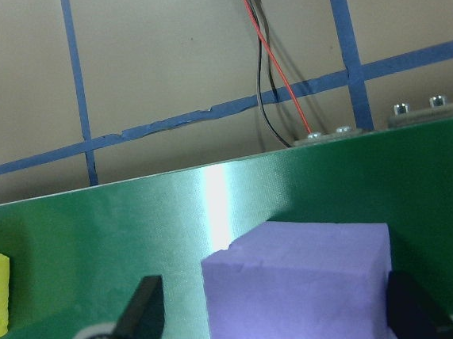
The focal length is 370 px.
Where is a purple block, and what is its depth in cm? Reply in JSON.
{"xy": [289, 279], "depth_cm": 13.0}
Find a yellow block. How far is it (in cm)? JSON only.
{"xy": [0, 263], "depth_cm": 27.0}
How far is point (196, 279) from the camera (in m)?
0.20
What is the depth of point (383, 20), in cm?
22.5
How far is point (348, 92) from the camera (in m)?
0.23
